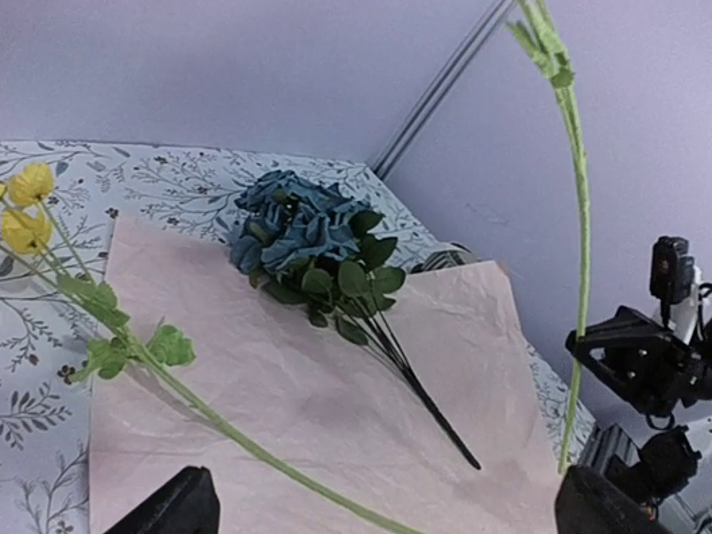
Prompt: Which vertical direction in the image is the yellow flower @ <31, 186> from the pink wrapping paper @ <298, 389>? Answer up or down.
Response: Up.

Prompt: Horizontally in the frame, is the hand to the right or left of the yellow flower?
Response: Right.

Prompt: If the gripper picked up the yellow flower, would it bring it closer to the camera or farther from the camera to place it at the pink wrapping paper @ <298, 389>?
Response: Farther.

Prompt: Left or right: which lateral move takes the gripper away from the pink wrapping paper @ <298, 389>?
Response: Right.

